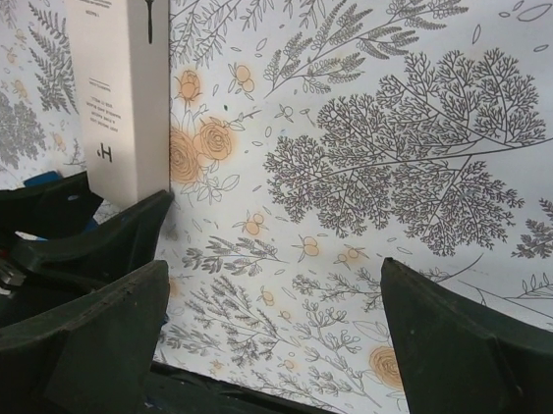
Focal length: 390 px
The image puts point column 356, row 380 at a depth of 29 cm.
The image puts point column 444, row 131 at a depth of 19 cm.
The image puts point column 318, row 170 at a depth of 23 cm.
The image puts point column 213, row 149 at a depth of 27 cm.
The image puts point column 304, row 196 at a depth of 25 cm.
